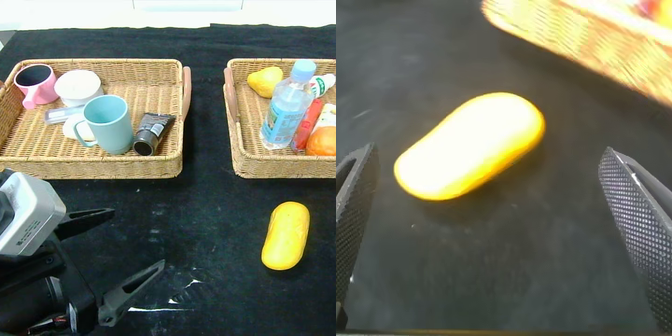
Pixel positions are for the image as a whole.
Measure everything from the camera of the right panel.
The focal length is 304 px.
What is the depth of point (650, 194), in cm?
9.8
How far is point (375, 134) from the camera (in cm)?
28.7
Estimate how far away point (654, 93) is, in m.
0.253
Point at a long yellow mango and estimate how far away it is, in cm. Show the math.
Pixel: (470, 144)
Edges: (411, 194), (529, 101)
Size in the image = sqrt((529 - 411)^2 + (194 - 101)^2) = 150 px
Real size: about 11.7 cm
Distance from the camera = focal length * real size / size in the image = 304 * 11.7 / 150 = 23.7 cm
